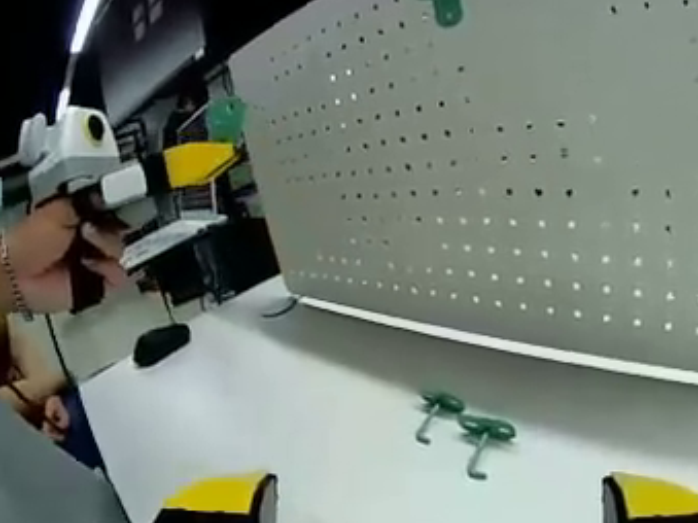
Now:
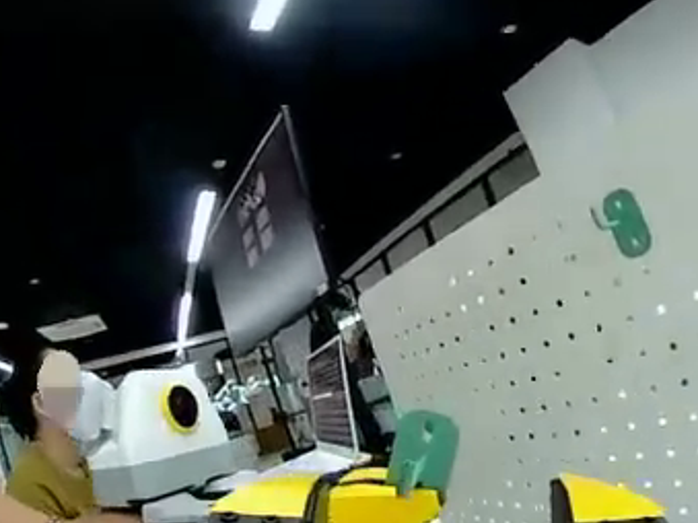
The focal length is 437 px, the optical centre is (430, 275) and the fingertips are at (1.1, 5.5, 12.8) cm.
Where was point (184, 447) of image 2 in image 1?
[97, 153]
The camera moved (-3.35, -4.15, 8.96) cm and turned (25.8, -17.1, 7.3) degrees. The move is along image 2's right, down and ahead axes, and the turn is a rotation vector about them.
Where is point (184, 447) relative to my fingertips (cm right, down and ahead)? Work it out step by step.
Match in image 1: (97, 153)
Lens distortion: too large to triangulate
Depth ≈ 17.9 cm
Right of the camera ≈ -12.2 cm
Down from the camera ≈ 8.5 cm
Offset = (right, down, depth) - fingertips = (-12.2, 8.5, 17.9) - (1.1, 5.5, 12.8) = (-13.3, 3.0, 5.1) cm
Is that point where the fingertips would close? no
